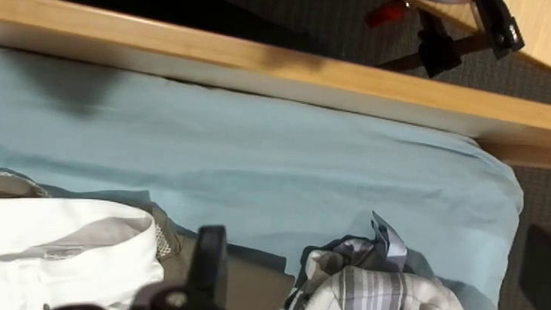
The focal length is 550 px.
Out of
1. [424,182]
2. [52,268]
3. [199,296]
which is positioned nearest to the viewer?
[199,296]

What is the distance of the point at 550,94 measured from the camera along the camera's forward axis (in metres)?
1.560

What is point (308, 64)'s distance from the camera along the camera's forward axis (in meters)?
0.355

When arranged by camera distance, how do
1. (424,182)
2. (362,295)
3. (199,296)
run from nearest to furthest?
(199,296), (362,295), (424,182)

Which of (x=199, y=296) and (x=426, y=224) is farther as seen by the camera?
(x=426, y=224)

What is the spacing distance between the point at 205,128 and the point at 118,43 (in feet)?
0.569

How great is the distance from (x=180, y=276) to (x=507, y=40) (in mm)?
396

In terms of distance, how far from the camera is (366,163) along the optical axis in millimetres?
548

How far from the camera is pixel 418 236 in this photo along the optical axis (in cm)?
57.4

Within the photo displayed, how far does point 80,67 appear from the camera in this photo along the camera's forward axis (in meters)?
0.430

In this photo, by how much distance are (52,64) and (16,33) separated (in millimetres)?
94

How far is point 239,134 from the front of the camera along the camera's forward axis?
19.50 inches

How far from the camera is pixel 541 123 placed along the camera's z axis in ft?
1.346

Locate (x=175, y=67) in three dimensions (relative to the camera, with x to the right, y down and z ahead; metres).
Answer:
(-0.068, -0.059, 0.380)

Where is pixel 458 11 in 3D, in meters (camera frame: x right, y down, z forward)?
(0.191, -0.149, 0.588)

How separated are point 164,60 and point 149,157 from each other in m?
0.145

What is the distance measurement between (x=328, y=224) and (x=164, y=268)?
164 mm

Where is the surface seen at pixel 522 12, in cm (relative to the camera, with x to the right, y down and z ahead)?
(26.4, -15.1, 60.1)

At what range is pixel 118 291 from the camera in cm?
45.5

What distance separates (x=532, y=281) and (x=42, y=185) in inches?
15.79

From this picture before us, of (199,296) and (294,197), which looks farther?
(294,197)

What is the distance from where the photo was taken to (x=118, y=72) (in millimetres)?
441

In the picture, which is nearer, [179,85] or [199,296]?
[199,296]
